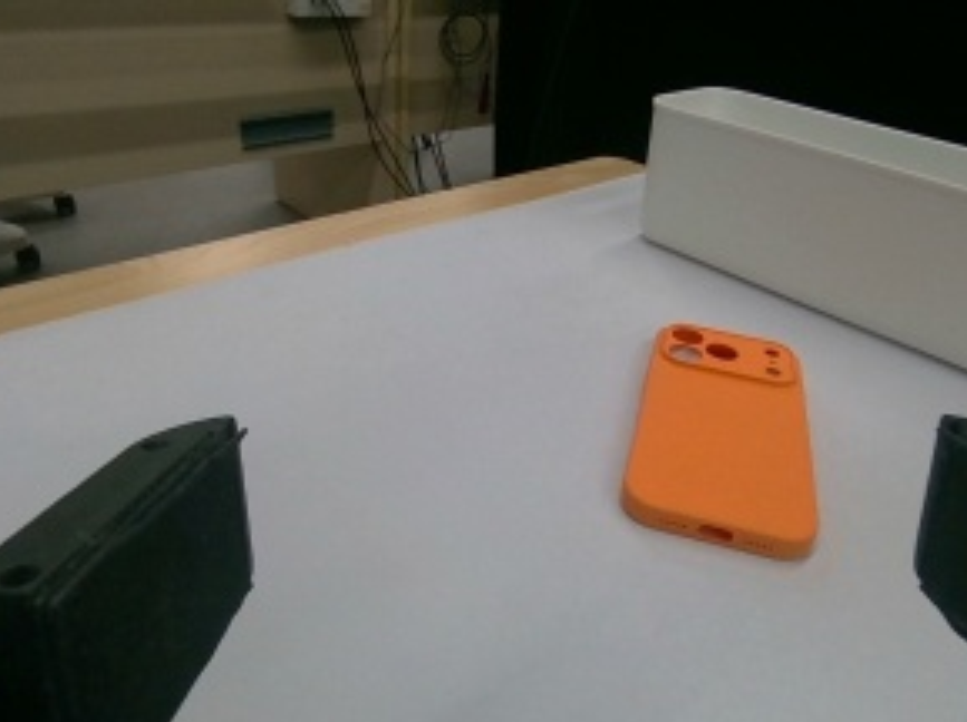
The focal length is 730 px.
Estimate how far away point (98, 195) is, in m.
2.11
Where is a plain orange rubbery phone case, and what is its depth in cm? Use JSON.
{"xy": [721, 486], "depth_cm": 28.6}
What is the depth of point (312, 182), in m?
2.01
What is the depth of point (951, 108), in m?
0.93
